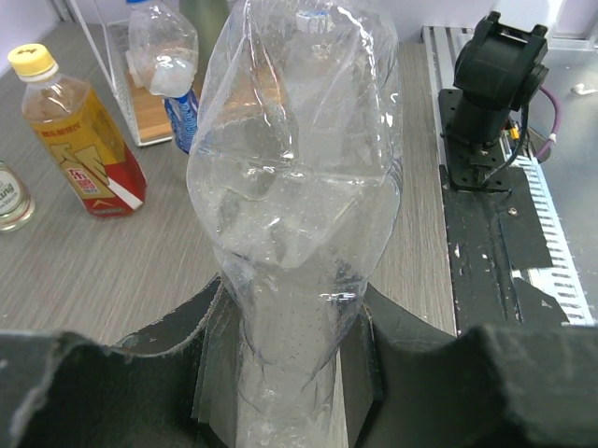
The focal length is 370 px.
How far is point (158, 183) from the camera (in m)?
0.458
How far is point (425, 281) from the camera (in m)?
0.373
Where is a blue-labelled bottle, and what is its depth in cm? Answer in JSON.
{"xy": [169, 65], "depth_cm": 33.1}
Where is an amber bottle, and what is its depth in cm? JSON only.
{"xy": [79, 140], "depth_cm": 33.5}
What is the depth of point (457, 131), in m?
0.476
